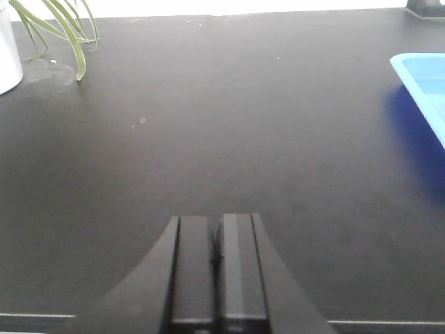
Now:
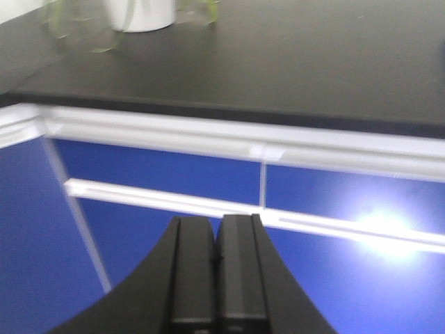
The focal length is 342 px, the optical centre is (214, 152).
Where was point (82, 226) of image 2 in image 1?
out of view
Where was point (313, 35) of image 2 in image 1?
[216, 100]
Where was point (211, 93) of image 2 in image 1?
[29, 264]
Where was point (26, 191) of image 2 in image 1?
out of view
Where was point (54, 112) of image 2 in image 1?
out of view
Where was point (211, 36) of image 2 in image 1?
[68, 109]
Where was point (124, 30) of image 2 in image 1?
out of view
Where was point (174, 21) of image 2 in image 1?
[20, 81]
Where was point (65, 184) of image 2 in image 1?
out of view
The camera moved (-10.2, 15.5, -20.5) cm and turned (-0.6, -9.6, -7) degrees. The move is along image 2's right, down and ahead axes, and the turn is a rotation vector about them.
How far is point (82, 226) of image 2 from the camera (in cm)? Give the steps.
Same point in image 1: out of view, so can't triangulate
Estimated depth ≈ 76.2 cm
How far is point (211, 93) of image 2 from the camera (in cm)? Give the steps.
Same point in image 1: (29, 264)
Lens distortion: small
Corrected for the turn = (29, 264) rotated by (0.6, 9.6, 7) degrees = (87, 234)
Shift in y = 234 - 93 = 141 px
Pixels from centre = 234 - 152 = 82 px
Depth = (focal length × move down - pixels from centre × move ahead) / shift = (342 × 15.5 - 82 × (-20.5)) / 141 = (5301 - (-1681)) / 141 = 6982 / 141 = 49.5 cm
